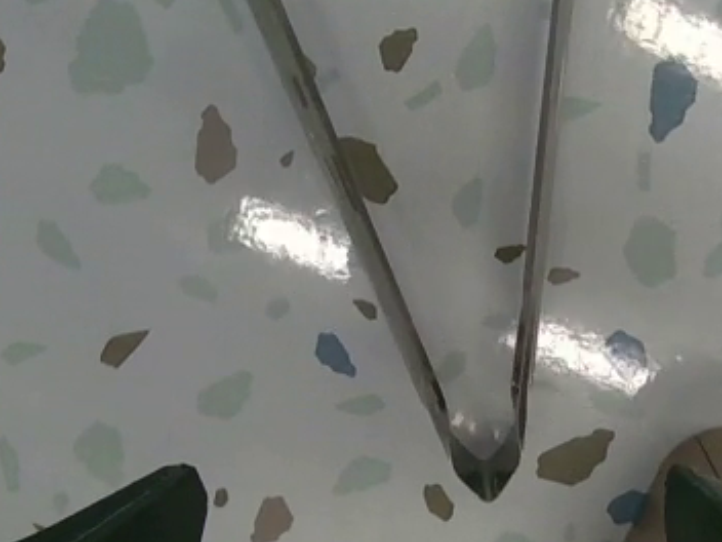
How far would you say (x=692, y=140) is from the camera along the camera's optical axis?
0.688 feet

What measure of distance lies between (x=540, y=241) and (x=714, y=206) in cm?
4.9

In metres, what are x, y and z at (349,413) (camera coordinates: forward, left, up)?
(0.246, 0.003, -0.044)

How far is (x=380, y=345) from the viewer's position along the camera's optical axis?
0.784 ft

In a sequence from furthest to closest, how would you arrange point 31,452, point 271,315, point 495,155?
point 31,452 > point 271,315 > point 495,155

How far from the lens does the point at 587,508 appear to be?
23.9cm

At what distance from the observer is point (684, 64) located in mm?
206

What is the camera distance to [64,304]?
0.832ft

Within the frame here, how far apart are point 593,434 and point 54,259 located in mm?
169

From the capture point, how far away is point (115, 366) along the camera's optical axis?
0.839 ft

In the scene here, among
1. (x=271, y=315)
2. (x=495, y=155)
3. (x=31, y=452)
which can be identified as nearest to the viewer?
(x=495, y=155)

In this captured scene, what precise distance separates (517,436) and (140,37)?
0.154 m

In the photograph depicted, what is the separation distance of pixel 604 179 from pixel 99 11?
14.3cm

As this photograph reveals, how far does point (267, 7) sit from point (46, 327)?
11.7 cm

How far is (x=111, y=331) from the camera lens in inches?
9.96

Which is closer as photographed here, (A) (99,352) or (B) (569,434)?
(B) (569,434)

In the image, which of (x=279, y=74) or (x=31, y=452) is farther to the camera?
(x=31, y=452)

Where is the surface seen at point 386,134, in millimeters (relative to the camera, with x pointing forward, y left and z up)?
(225, -8, 37)

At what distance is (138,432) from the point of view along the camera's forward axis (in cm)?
26.0

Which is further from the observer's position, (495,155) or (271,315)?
(271,315)

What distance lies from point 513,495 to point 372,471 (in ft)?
0.149

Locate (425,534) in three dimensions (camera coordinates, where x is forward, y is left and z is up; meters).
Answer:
(0.251, -0.021, -0.085)

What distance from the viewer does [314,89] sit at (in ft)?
0.739
